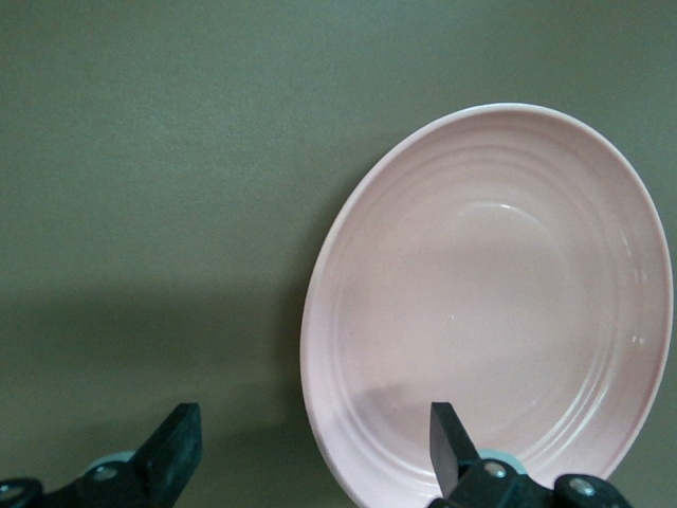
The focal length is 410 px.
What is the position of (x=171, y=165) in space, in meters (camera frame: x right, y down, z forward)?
(-0.064, -0.035, 0.153)

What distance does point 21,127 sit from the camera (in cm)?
13.8

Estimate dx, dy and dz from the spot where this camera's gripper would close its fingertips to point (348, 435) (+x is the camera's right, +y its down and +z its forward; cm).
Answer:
(1.3, 1.3, 0.9)

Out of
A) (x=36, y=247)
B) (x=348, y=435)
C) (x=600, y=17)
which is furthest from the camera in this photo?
(x=600, y=17)

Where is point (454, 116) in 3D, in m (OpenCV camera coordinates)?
(0.045, -0.056, 0.162)

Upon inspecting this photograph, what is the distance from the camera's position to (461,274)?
7.68 inches

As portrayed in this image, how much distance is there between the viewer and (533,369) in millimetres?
213

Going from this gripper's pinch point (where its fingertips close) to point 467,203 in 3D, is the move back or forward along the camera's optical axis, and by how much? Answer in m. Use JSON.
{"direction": "forward", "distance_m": 0.029}

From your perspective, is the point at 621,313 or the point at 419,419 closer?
the point at 419,419

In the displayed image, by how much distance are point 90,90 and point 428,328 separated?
166mm

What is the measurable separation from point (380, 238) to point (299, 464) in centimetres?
10.5

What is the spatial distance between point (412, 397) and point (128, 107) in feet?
0.552

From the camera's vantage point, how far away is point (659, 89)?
0.758ft

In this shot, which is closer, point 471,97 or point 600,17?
point 471,97

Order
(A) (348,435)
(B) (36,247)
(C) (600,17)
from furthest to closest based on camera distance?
(C) (600,17)
(A) (348,435)
(B) (36,247)

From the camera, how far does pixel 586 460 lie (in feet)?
0.695

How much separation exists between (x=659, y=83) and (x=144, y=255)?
0.283 metres

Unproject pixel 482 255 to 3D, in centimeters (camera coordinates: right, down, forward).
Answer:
(6.8, -0.2, 19.8)

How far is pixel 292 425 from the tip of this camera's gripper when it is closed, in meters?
0.019

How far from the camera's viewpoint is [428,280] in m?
0.190

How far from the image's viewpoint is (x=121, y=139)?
5.80 inches

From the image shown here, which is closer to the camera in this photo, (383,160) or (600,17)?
(383,160)

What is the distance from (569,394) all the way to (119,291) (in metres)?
0.226

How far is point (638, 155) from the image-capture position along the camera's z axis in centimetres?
23.1

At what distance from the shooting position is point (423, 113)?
0.186 meters

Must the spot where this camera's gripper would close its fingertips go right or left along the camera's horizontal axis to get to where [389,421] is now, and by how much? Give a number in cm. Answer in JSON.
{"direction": "right", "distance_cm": 3.2}

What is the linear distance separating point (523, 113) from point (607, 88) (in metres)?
0.085
